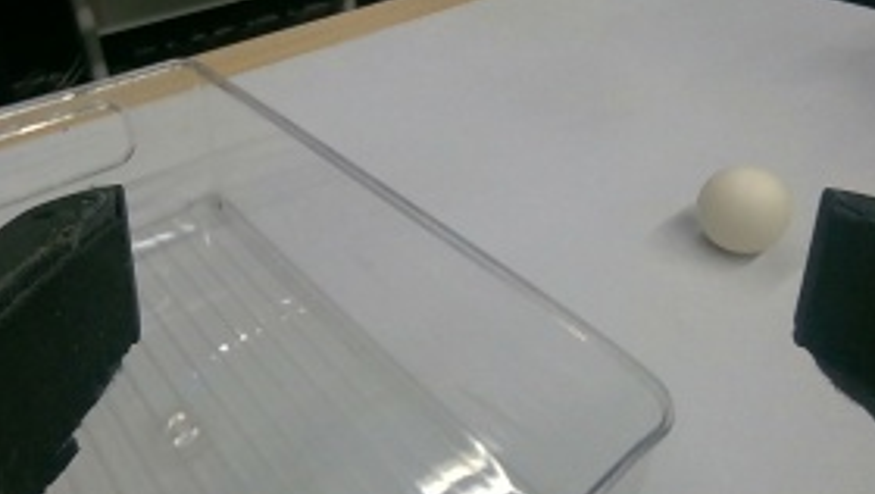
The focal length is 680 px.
Guess how far the ball is from the lens. Roughly is fine. Answer in a sentence.
Answer:
That's 30 cm.
Quick check: the ball wider than 7.6 cm?
Answer:
No.
